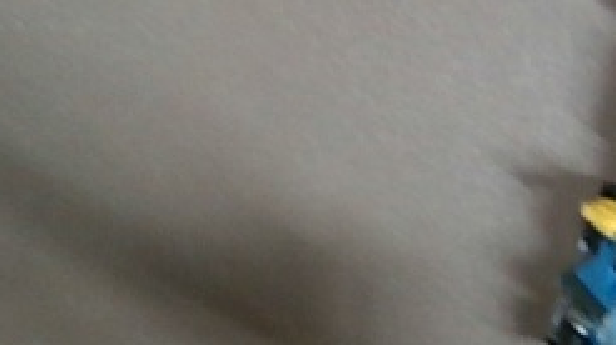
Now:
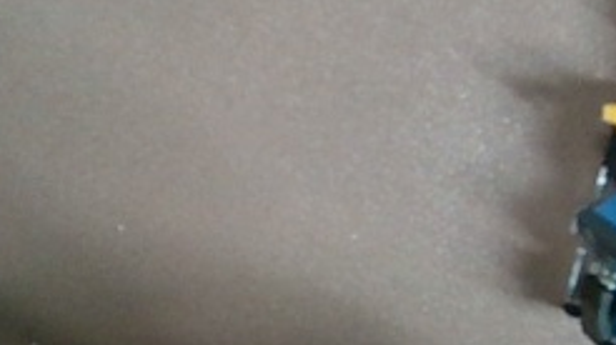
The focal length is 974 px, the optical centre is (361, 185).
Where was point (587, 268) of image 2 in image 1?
[566, 314]
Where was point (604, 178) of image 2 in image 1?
[584, 246]
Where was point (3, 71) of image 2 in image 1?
[143, 149]
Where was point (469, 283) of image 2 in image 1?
[476, 319]
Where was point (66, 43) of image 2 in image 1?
[190, 131]
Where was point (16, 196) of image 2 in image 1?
[146, 240]
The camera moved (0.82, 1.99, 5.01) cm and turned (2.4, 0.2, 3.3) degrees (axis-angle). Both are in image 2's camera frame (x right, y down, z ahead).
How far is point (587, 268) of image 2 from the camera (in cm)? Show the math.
Same point in image 1: (566, 314)
Lens distortion: small
With the camera's turn undone = (566, 314) rotated by (-2.4, -0.2, -3.3) degrees = (572, 344)
Disparity in y = 344 - 268 = 76 px
Pixels from centre = 344 - 185 = 159 px
Depth = (focal length * move down - pixels from centre * move ahead) / disparity = (974 * 1.99 - 159 * 5.01) / 76 = (1938.26 - 796.59) / 76 = 1141.67 / 76 = 15.0 cm
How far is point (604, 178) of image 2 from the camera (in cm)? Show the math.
Same point in image 1: (584, 246)
Lens distortion: small
With the camera's turn undone = (584, 246) rotated by (-2.4, -0.2, -3.3) degrees = (585, 274)
Disparity in y = 274 - 178 = 96 px
Pixels from centre = 274 - 185 = 89 px
Depth = (focal length * move down - pixels from centre * move ahead) / disparity = (974 * 1.99 - 89 * 5.01) / 96 = (1938.26 - 445.89) / 96 = 1492.37 / 96 = 15.5 cm
